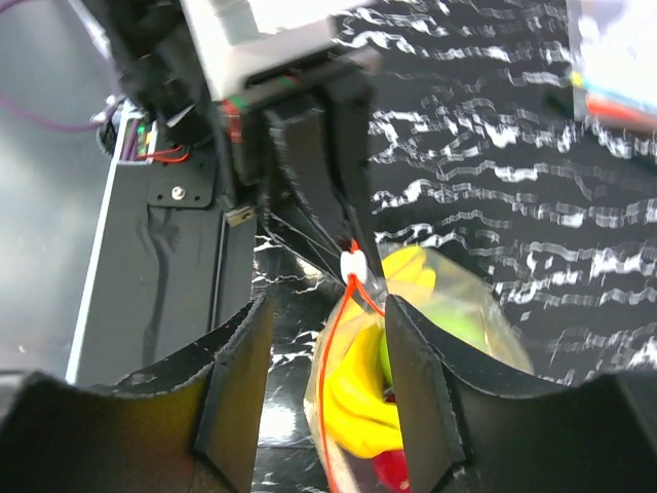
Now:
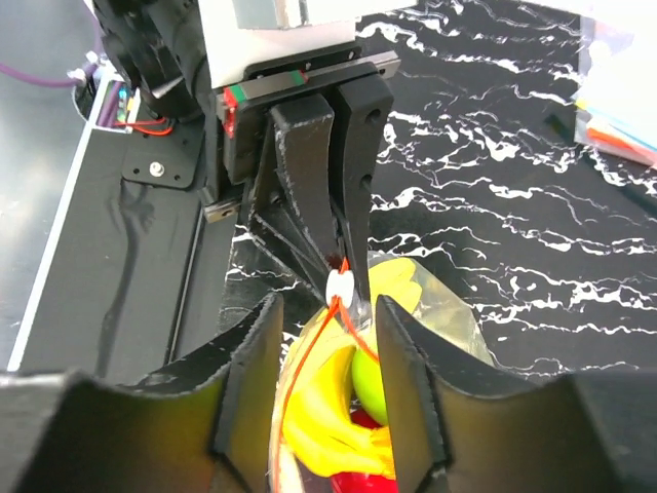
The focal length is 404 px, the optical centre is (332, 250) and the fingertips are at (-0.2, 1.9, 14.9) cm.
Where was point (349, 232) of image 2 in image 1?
[355, 216]
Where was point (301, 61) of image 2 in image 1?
[286, 66]
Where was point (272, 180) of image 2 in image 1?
[279, 177]
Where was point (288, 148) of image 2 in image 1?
[287, 143]
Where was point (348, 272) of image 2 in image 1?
[358, 252]
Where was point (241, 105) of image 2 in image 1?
[242, 112]
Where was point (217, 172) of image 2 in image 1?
[231, 177]
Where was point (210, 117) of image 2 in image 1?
[218, 128]
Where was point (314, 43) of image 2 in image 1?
[297, 52]
